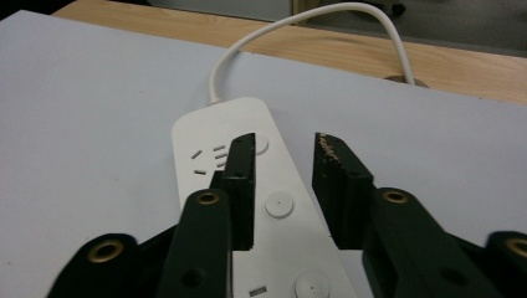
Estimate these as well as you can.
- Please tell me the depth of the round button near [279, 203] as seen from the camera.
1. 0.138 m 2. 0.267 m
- 1. 0.138 m
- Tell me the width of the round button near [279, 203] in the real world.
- 0.014 m.
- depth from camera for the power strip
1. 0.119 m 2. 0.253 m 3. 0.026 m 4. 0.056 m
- 1. 0.119 m
